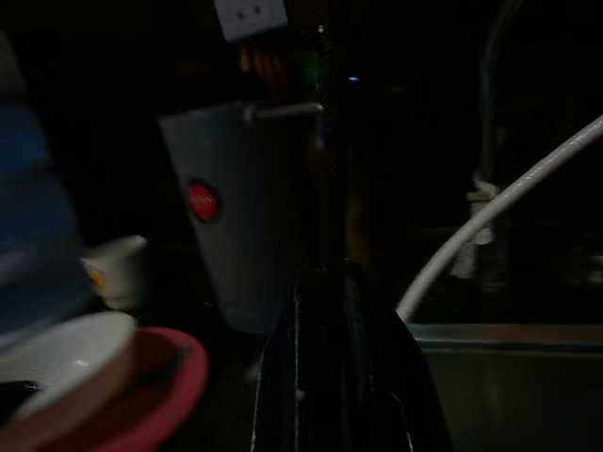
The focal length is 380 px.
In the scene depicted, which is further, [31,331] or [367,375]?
[31,331]

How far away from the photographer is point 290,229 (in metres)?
0.397

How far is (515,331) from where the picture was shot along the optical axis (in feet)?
1.218

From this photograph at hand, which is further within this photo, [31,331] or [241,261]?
[31,331]

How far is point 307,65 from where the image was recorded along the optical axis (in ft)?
1.345

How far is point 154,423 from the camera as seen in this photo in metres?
0.330

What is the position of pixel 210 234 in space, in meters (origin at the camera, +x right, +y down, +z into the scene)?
(-0.087, 0.020, 0.369)

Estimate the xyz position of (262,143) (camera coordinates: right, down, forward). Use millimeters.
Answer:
(-36, -66, 357)

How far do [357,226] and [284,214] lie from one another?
10.3 centimetres

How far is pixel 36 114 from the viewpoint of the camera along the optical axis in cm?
55.1

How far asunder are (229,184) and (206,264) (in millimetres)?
88

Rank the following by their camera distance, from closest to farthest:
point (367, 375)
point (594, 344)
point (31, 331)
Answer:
point (367, 375) → point (594, 344) → point (31, 331)

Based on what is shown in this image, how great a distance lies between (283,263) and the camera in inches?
15.59

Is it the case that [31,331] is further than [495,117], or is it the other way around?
[31,331]

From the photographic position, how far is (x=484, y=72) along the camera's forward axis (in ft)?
1.217

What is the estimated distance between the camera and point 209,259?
378 mm

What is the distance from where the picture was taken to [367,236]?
1.516 ft

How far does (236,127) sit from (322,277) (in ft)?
0.905

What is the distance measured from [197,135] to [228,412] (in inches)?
10.35

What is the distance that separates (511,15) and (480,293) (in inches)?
10.81

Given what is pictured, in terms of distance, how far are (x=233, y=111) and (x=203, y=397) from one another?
27.2 cm

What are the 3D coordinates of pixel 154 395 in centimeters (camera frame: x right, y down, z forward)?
(-14.2, 17.7, 36.5)

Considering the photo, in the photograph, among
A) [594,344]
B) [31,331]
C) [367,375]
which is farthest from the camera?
[31,331]
